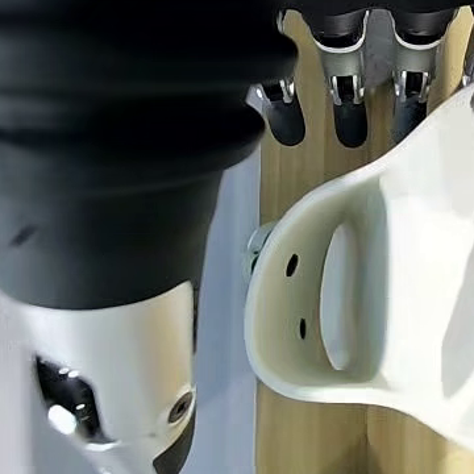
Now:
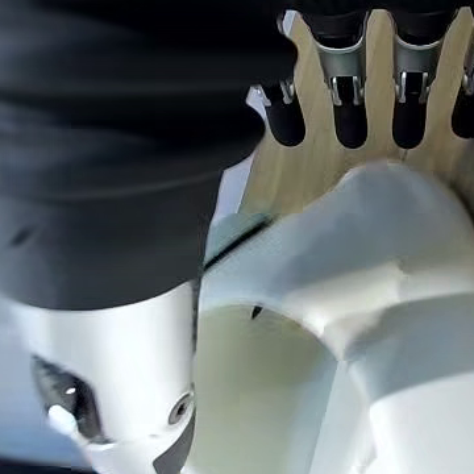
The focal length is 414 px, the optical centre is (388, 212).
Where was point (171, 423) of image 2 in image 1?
on the gripper
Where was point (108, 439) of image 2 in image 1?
on the gripper
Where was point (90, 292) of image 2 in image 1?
on the gripper
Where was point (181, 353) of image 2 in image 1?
on the gripper
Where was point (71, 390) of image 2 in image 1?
on the gripper
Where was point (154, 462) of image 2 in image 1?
on the gripper
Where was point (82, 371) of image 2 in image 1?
on the gripper
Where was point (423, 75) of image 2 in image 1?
on the gripper
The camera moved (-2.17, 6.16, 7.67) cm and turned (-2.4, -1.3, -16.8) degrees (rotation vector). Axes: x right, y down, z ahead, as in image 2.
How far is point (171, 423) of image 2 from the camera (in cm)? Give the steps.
Same point in image 1: it moves with the camera, so can't triangulate
Estimated depth ≈ 8.3 cm
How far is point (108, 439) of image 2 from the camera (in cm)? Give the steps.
Same point in image 1: it moves with the camera, so can't triangulate
Estimated depth ≈ 7.7 cm
